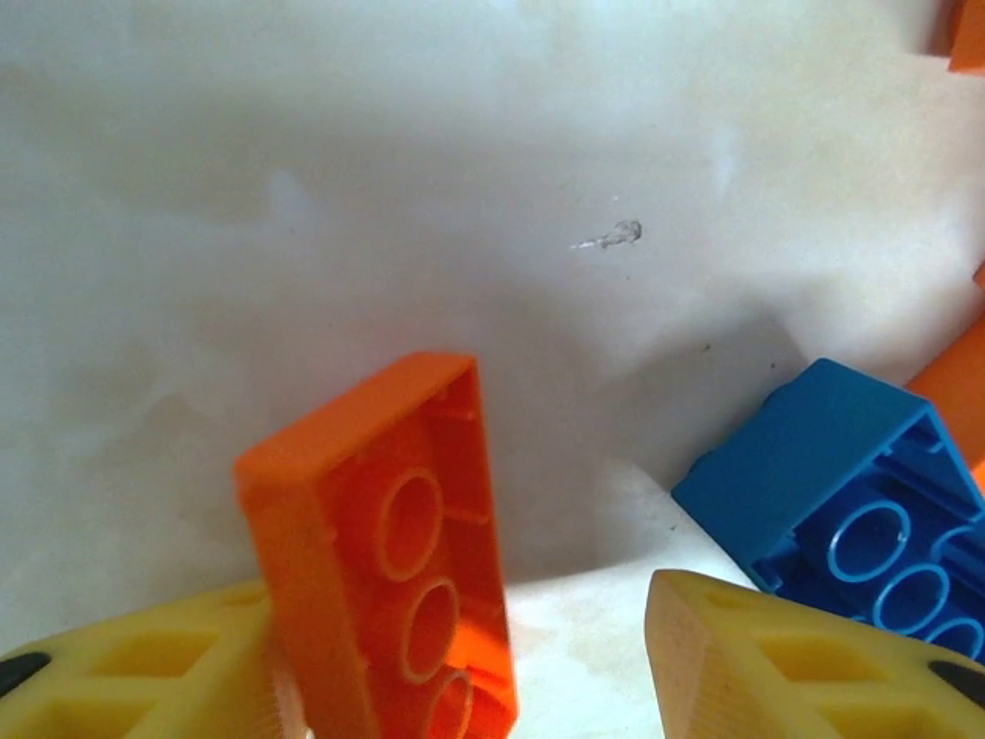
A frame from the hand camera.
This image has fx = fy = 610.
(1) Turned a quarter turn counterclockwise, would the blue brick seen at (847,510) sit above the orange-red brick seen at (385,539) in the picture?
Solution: Yes
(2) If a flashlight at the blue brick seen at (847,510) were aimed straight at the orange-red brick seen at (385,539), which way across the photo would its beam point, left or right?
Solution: Left
